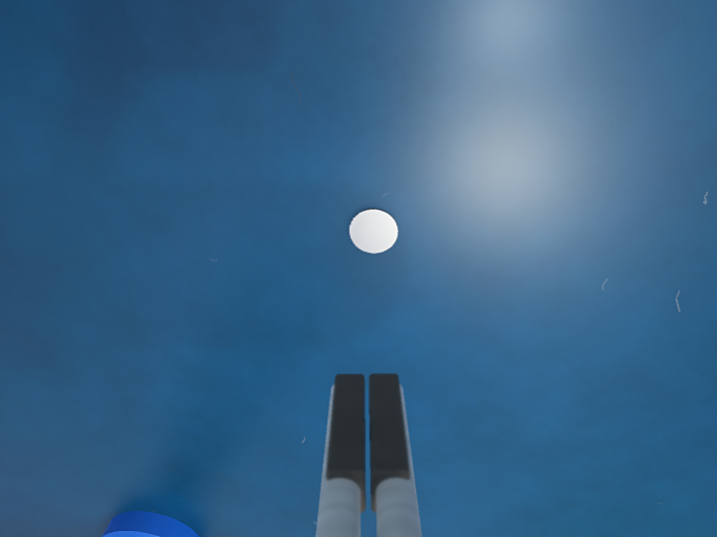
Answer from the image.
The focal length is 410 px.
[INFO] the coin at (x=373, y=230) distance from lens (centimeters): 20.9
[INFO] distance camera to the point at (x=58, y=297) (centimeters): 25.2
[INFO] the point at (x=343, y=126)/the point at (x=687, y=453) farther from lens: point at (x=687, y=453)
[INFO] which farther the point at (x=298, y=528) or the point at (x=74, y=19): point at (x=298, y=528)
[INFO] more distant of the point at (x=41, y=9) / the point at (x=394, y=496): point at (x=41, y=9)
